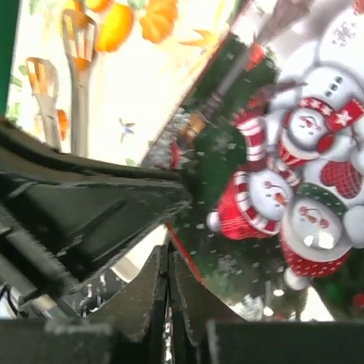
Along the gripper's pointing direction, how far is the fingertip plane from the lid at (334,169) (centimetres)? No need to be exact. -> 3 cm
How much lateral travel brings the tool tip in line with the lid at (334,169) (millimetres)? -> right 72 mm
